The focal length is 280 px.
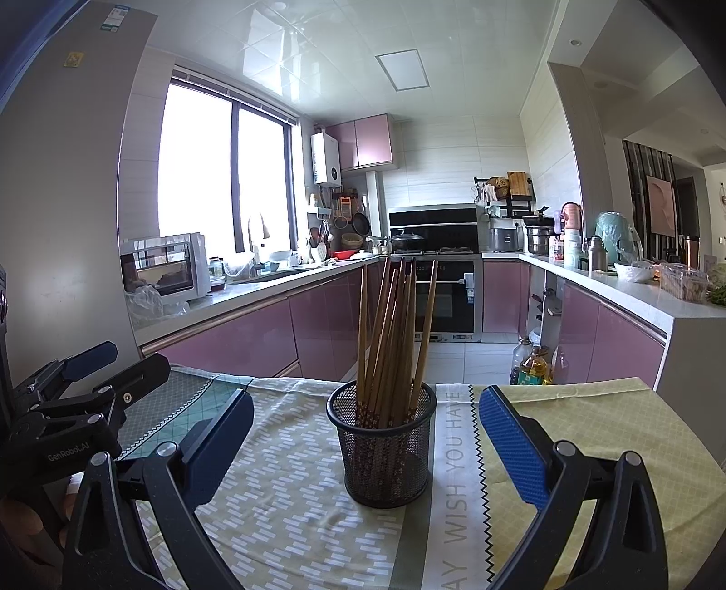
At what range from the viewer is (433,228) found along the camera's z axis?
2565 millimetres

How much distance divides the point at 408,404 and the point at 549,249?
6.378 ft

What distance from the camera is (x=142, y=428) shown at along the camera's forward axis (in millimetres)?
306

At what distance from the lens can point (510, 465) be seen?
76mm

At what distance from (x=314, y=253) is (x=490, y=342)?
173.2cm

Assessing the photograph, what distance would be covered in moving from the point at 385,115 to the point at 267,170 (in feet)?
4.352

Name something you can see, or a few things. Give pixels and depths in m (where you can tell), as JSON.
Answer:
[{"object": "patterned tablecloth", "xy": [291, 490], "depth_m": 0.231}, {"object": "black wire-mesh holder", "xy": [384, 447]}]

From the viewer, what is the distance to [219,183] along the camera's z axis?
4.950ft

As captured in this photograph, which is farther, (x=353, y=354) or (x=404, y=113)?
(x=404, y=113)

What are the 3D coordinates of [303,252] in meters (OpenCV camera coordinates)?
(-0.523, -0.541, 2.370)

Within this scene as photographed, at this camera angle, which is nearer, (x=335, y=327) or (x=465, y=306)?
(x=335, y=327)

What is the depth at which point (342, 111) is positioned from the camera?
2.184 m

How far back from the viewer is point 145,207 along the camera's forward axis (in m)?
0.933

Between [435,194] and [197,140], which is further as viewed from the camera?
[435,194]

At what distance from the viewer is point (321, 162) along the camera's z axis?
2305 mm

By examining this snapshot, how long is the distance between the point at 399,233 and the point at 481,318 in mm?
1150

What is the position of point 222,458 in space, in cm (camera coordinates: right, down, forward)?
(-4.6, 4.7, 7.4)

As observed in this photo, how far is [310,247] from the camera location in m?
2.348
